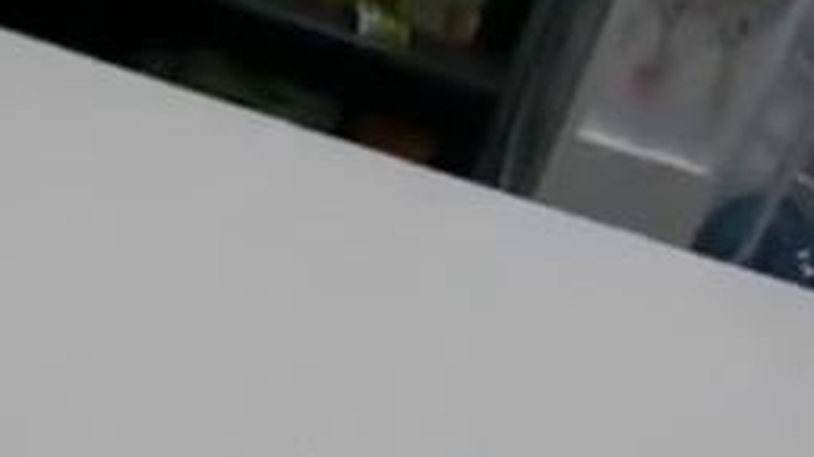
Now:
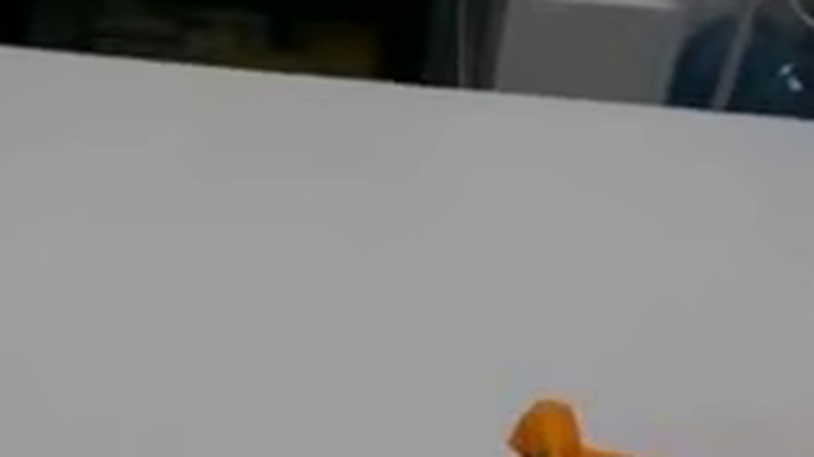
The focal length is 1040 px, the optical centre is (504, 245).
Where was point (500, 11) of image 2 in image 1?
[548, 144]
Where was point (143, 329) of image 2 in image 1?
[229, 317]
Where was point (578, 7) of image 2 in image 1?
[621, 156]
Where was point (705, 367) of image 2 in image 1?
[657, 450]
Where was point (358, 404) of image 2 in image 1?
[381, 410]
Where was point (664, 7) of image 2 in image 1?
[700, 173]
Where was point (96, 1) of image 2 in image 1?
[185, 56]
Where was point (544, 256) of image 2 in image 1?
[547, 339]
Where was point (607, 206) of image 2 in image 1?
[606, 313]
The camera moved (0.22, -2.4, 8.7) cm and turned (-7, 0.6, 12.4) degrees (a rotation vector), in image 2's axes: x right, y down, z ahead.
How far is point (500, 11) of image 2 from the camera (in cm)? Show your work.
Same point in image 1: (548, 144)
Lens distortion: small
With the camera's turn undone = (548, 144) rotated by (7, -0.6, -12.4) degrees = (501, 8)
Parallax in y = 8 − 11 = -3 px, too small to triangulate
Estimated depth ≈ 157.3 cm
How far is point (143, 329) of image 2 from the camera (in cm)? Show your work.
Same point in image 1: (229, 317)
Lens distortion: small
With the camera's turn undone = (229, 317) rotated by (7, -0.6, -12.4) degrees = (227, 249)
Parallax in x = 227 − 143 = 84 px
Pixels from centre = 227 − 504 = -277 px
Depth = (focal length × move right − pixels from centre × move ahead) / parallax = (1040 × 0.22 − (-277) × 8.7) / 84 = (228.8 − (-2409.9)) / 84 = 2638.7 / 84 = 31.4 cm
